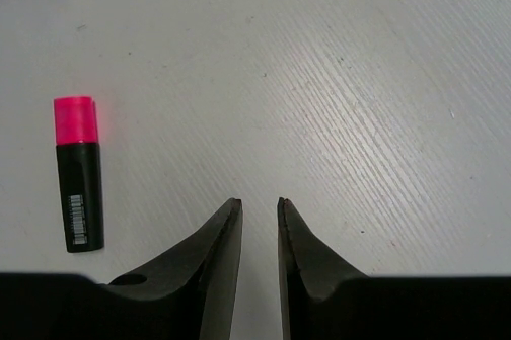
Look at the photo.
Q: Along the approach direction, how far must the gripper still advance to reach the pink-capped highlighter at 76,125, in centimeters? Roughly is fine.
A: Approximately 10 cm.
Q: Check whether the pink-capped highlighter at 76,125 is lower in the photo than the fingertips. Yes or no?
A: No.
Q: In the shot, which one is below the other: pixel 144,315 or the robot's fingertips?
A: Pixel 144,315.
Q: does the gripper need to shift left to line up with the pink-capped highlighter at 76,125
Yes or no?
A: Yes.
